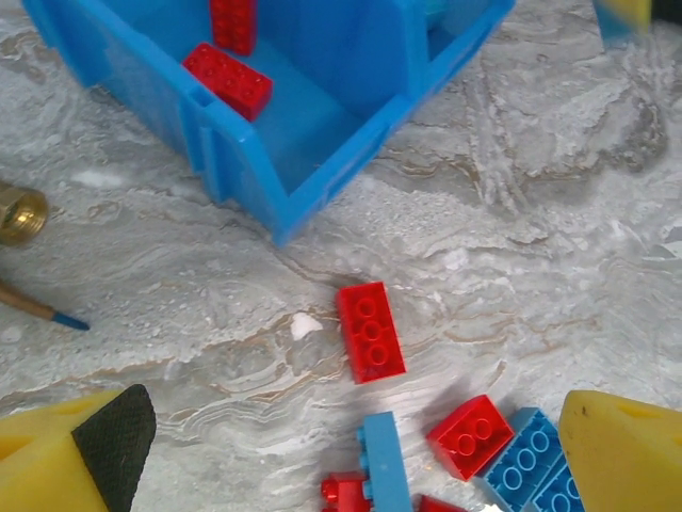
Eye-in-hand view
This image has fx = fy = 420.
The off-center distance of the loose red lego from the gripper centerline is 0.6in to the right.
